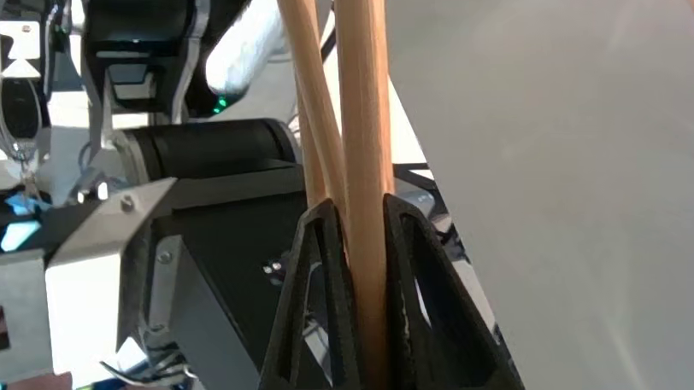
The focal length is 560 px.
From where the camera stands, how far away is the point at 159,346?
479mm

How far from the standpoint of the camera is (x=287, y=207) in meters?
0.453

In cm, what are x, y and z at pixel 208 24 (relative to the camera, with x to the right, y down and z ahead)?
(-17.4, -21.3, 70.9)

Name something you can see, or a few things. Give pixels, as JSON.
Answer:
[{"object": "light wooden chopsticks", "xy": [360, 101]}]

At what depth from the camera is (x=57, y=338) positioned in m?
0.398

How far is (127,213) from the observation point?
396 mm

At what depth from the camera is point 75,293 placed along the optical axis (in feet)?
1.236

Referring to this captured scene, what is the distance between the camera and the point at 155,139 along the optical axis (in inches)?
18.99

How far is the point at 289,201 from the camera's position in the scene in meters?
0.459

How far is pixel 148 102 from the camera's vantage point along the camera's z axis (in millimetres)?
713

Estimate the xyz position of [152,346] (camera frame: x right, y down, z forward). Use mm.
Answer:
(-172, 134, 472)
